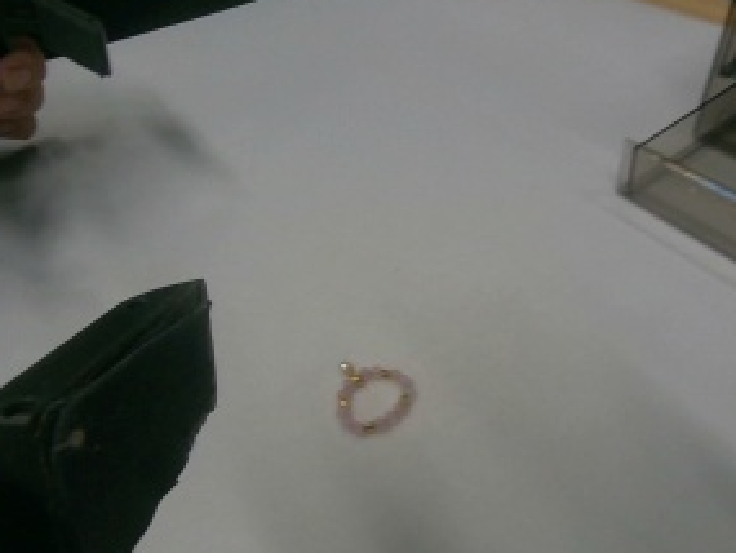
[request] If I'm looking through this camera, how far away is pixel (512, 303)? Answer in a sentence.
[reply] The distance between the lens and pixel (512, 303) is 8.7 inches.
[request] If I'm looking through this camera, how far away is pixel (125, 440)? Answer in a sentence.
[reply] The distance between the lens and pixel (125, 440) is 2.7 inches.
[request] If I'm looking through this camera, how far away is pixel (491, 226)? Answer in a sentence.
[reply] The distance between the lens and pixel (491, 226) is 10.1 inches.
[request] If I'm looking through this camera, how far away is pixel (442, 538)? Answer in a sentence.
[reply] The distance between the lens and pixel (442, 538) is 6.5 inches.
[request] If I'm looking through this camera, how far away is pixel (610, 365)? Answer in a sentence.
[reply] The distance between the lens and pixel (610, 365) is 7.7 inches.
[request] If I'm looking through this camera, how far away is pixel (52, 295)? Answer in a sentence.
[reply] The distance between the lens and pixel (52, 295) is 10.6 inches.
